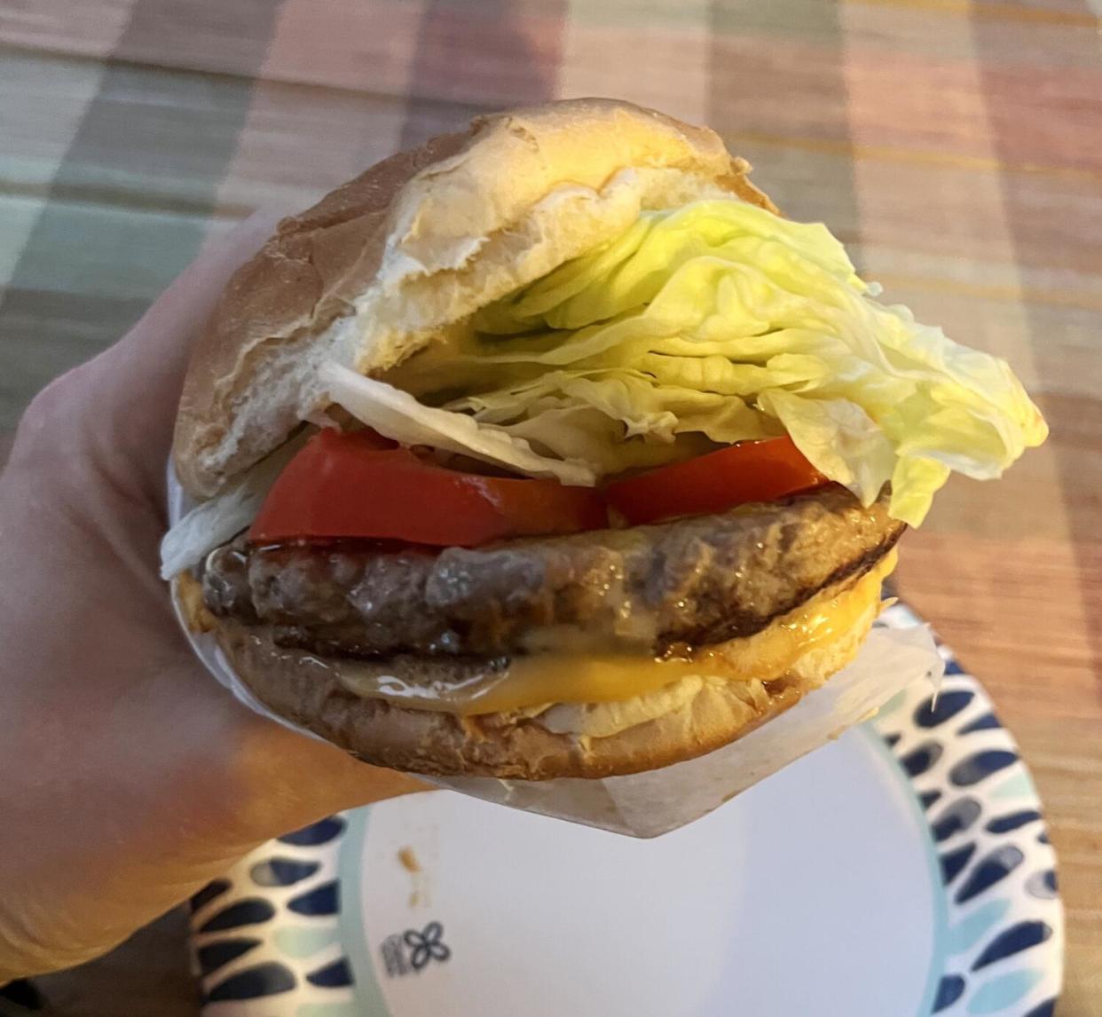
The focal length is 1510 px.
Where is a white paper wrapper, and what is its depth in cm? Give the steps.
Location: (692, 776)
Endpoints: (201, 660), (940, 676)
Span in pixels = √((940 − 201)² + (676 − 660)²) = 739 px
Physical span ≈ 11.8 cm
Distance = focal length × physical span ÷ span in pixels = 1510 × 11.8 ÷ 739 = 24.1 cm
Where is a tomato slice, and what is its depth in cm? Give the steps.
Location: (411, 500)
Endpoints: (272, 489), (606, 512)
Span in pixels = √((606 − 272)² + (512 − 489)²) = 335 px
Physical span ≈ 4.8 cm
Distance = focal length × physical span ÷ span in pixels = 1510 × 4.8 ÷ 335 = 21.6 cm
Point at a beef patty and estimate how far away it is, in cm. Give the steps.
Location: (555, 585)
Endpoints: (208, 607), (886, 552)
Span in pixels = √((886 − 208)² + (607 − 552)²) = 680 px
Physical span ≈ 9.5 cm
Distance = focal length × physical span ÷ span in pixels = 1510 × 9.5 ÷ 680 = 21.1 cm
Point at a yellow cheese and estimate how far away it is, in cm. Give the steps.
Location: (635, 670)
Endpoints: (349, 688), (877, 600)
Span in pixels = √((877 − 349)² + (688 − 600)²) = 535 px
Physical span ≈ 7.7 cm
Distance = focal length × physical span ÷ span in pixels = 1510 × 7.7 ÷ 535 = 21.7 cm
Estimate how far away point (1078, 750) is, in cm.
31.9
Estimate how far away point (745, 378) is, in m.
0.231
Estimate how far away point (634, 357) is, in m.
0.231
